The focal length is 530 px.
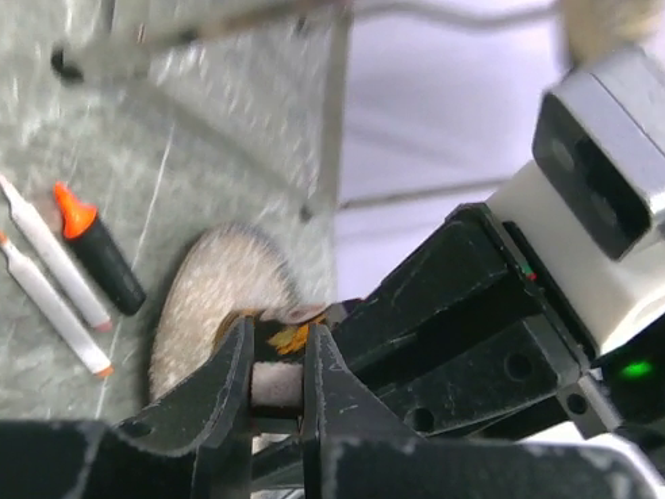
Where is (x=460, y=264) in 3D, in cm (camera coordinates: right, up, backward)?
(3.7, -0.4, -15.5)

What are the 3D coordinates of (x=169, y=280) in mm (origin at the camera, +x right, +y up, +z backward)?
(-129, -25, -412)

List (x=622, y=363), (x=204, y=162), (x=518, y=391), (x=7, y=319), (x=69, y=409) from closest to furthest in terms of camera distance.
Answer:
(x=518, y=391) < (x=622, y=363) < (x=7, y=319) < (x=69, y=409) < (x=204, y=162)

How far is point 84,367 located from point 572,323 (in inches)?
11.23

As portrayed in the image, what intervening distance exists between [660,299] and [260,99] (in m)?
0.519

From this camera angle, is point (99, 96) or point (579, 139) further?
point (99, 96)

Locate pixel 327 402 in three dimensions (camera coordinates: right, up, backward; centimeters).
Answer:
(-0.1, -2.6, -8.8)

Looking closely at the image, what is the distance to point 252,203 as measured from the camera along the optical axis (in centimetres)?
55.9

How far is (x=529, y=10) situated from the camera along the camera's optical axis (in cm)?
77.7

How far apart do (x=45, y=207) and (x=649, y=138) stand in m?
0.305

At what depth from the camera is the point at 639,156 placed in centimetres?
11.5

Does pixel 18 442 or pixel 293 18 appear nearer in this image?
pixel 18 442

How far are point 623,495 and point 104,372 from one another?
13.53 inches

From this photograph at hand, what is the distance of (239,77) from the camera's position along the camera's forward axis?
0.558m

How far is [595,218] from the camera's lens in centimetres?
13.8

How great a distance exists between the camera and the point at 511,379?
0.476 feet

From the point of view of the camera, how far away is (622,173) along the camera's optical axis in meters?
0.116

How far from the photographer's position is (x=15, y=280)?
28.2cm

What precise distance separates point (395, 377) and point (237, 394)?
82 millimetres

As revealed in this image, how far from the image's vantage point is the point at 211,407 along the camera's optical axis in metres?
0.084

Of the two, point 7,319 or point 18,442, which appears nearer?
point 18,442

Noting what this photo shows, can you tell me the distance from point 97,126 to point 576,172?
0.319 meters

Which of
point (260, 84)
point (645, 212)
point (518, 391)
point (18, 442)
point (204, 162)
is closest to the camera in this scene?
point (18, 442)
